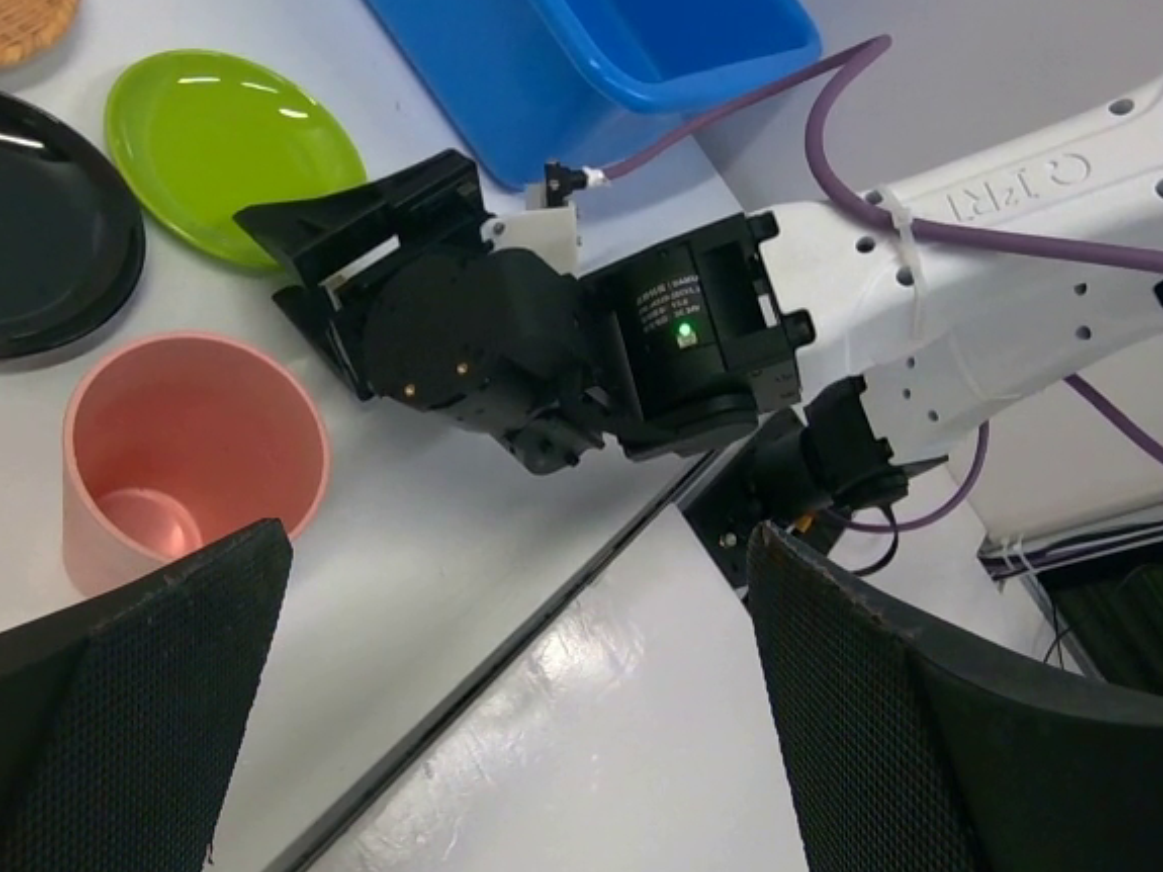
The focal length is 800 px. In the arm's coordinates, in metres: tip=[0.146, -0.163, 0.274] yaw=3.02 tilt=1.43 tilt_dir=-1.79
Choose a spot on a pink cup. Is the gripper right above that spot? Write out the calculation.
Pink cup: at (195, 442)
Spot straight below the gripper: (178, 731)
Offset right in the image ≈ -0.031 m (as if seen from straight overhead; perspective puts the point's pixel right of the landing spot)
Offset up in the image ≈ 0.104 m
Image right, in the arm's axes = (cos(yaw), sin(yaw)) = (cos(3.02), sin(3.02)) = (-0.993, 0.121)
Image up, in the arm's axes = (-sin(yaw), cos(yaw)) = (-0.121, -0.993)
Move = offset right × image right + offset up × image up = -0.031 × (-0.993, 0.121) + 0.104 × (-0.121, -0.993) = (0.018, -0.107) m
New position = tip + move = (0.146, -0.163) + (0.018, -0.107) = (0.164, -0.270) m
Distance to move = √(0.018² + (-0.107)²) = 0.109 m
Lined up (within 0.02 m)? 0.109 ≥ 0.02, so no
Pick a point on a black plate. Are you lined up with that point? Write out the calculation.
Black plate: at (21, 225)
Spot straight below the gripper: (178, 731)
Offset right in the image ≈ -0.124 m
Offset up in the image ≈ 0.217 m
Image right, in the arm's axes = (cos(yaw), sin(yaw)) = (cos(3.02), sin(3.02)) = (-0.993, 0.121)
Image up, in the arm's axes = (-sin(yaw), cos(yaw)) = (-0.121, -0.993)
Move = offset right × image right + offset up × image up = -0.124 × (-0.993, 0.121) + 0.217 × (-0.121, -0.993) = (0.097, -0.230) m
New position = tip + move = (0.146, -0.163) + (0.097, -0.230) = (0.243, -0.393) m
Distance to move = √(0.097² + (-0.230)²) = 0.250 m
Lined up (within 0.02 m)? 0.250 ≥ 0.02, so no
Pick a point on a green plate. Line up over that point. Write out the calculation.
Green plate: at (213, 134)
Spot straight below the gripper: (178, 731)
Offset right in the image ≈ -0.058 m (as if seen from straight overhead; perspective puts the point's pixel right of the landing spot)
Offset up in the image ≈ 0.329 m
Image right, in the arm's axes = (cos(yaw), sin(yaw)) = (cos(3.02), sin(3.02)) = (-0.993, 0.121)
Image up, in the arm's axes = (-sin(yaw), cos(yaw)) = (-0.121, -0.993)
Move = offset right × image right + offset up × image up = -0.058 × (-0.993, 0.121) + 0.329 × (-0.121, -0.993) = (0.018, -0.334) m
New position = tip + move = (0.146, -0.163) + (0.018, -0.334) = (0.164, -0.497) m
Distance to move = √(0.018² + (-0.334)²) = 0.334 m
Lined up before the move (within 0.02 m)? 0.334 ≥ 0.02, so no
